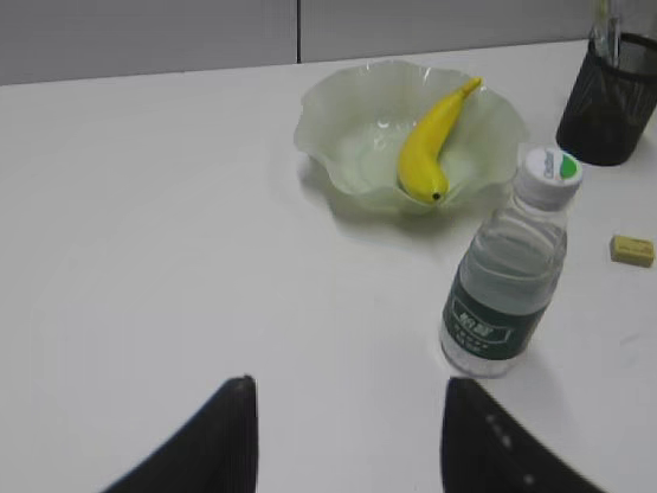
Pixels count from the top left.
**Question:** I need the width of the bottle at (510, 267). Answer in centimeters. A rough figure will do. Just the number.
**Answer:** 5

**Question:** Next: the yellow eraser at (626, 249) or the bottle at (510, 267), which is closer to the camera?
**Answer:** bottle

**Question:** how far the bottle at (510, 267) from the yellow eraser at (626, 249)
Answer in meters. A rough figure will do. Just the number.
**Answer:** 0.21

